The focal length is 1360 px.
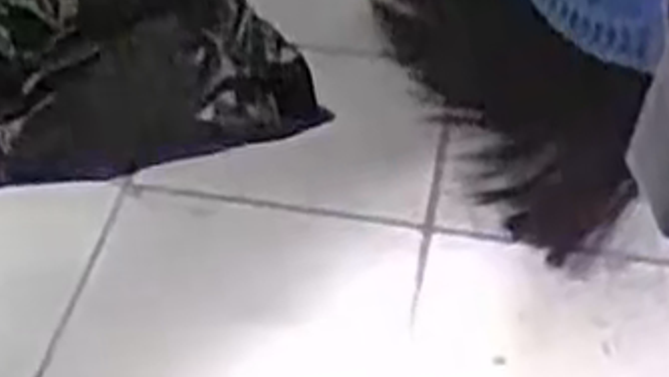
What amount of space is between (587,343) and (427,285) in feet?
0.332

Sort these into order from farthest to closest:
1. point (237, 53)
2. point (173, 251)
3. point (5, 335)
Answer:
1. point (237, 53)
2. point (173, 251)
3. point (5, 335)

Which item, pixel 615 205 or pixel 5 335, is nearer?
pixel 5 335

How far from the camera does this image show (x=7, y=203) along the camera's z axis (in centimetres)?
88.1

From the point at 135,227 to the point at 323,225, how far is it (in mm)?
128

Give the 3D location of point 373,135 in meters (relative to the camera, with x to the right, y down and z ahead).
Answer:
(0.027, -0.037, 0.977)

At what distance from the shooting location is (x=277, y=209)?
920 mm

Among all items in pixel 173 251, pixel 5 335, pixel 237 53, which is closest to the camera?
pixel 5 335

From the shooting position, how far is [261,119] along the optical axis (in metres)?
0.979

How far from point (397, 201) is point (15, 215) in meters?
0.257

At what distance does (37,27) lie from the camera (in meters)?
0.972

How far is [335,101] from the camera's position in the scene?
984mm

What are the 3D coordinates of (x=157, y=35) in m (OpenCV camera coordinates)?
(-0.126, -0.110, 0.973)

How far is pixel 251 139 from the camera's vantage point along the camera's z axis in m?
0.984

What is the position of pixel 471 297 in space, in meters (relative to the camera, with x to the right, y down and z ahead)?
(0.083, 0.067, 0.846)

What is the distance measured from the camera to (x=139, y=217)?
886 millimetres

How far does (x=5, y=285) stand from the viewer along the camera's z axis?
809 mm

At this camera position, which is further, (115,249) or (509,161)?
(509,161)

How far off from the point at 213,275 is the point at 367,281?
0.098 metres

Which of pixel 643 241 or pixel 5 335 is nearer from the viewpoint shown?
pixel 5 335

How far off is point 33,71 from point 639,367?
0.458m

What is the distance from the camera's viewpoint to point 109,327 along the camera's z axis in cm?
80.3

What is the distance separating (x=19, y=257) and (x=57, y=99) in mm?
173
